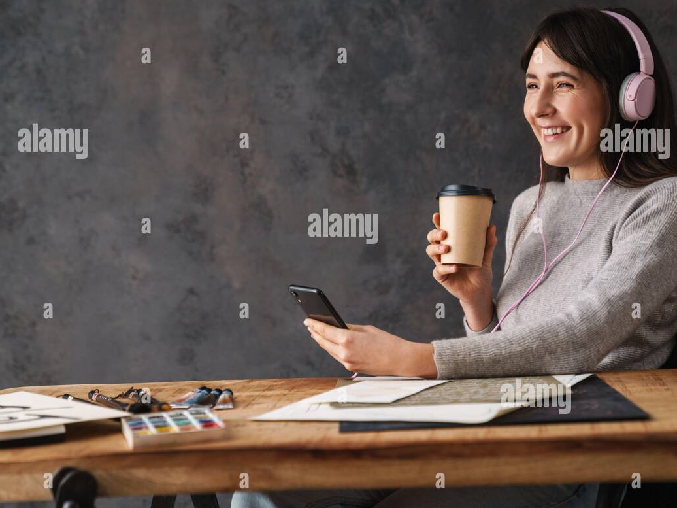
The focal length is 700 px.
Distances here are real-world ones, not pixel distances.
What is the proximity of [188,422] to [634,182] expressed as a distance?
42.7 inches

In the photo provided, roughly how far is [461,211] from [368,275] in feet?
4.15

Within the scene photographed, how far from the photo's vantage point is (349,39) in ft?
8.48

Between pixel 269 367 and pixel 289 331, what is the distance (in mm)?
153

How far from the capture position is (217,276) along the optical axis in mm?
2618

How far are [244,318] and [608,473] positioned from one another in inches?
75.0

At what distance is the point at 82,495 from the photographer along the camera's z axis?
0.80 meters

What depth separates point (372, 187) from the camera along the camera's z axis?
259cm

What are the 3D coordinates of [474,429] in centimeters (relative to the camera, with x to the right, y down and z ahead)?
(17, 22, 88)

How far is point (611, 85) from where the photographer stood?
155 centimetres

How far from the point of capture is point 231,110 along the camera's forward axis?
8.56 feet

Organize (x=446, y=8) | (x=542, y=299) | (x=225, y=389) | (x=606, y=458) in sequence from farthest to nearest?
(x=446, y=8) → (x=542, y=299) → (x=225, y=389) → (x=606, y=458)

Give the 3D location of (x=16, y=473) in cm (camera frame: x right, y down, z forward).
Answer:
(-39, 26, 84)

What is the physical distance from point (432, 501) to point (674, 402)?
1.37ft

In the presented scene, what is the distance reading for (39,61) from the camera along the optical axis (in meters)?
2.62

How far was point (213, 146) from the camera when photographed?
2609 mm

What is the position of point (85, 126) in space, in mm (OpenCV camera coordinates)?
(-942, -475, 2618)

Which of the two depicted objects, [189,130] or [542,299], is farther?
[189,130]

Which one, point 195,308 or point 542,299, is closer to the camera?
point 542,299

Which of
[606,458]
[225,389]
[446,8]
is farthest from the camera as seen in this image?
[446,8]

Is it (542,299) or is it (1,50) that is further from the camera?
(1,50)

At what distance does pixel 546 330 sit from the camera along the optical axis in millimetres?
1200

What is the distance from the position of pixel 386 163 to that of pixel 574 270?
1195 millimetres
